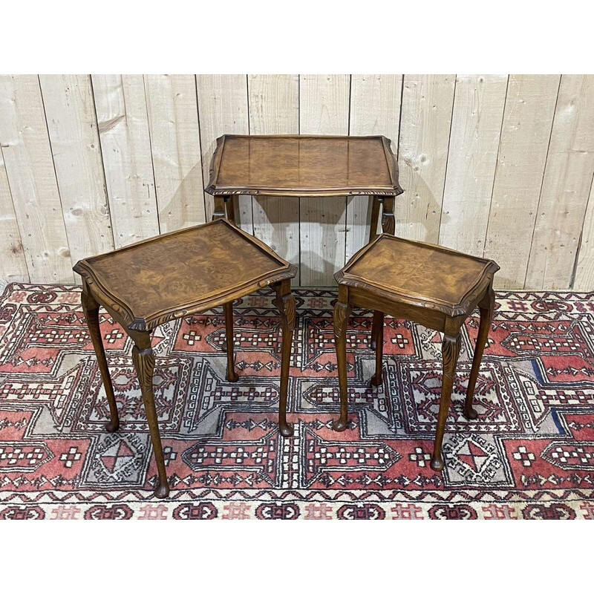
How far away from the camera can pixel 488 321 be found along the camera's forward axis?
7.79 feet

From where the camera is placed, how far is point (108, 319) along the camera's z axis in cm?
316

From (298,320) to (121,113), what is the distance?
1.18m

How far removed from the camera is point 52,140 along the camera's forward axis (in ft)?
9.91

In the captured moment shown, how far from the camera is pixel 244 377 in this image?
278 cm

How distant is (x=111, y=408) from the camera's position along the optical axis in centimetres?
249

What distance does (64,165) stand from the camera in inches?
121

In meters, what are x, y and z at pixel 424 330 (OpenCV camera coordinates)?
(0.56, 0.15, 3.05)

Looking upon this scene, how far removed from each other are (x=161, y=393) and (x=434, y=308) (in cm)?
119

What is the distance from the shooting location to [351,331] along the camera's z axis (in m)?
3.04

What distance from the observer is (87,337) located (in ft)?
9.84

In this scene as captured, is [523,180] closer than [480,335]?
No

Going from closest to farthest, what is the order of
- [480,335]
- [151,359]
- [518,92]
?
1. [151,359]
2. [480,335]
3. [518,92]

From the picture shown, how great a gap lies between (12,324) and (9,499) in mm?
1027

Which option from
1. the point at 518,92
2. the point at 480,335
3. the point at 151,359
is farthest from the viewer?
the point at 518,92

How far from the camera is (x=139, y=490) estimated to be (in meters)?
2.31

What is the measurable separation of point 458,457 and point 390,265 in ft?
2.38

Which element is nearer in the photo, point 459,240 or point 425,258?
point 425,258

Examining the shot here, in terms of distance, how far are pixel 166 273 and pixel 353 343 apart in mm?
1058

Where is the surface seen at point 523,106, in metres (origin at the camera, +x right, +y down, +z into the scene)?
(0.94, -0.79, 2.88)

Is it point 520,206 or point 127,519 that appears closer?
point 127,519

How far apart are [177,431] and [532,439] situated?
129 cm

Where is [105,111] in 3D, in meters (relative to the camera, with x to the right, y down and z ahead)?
(-0.82, -0.79, 2.94)
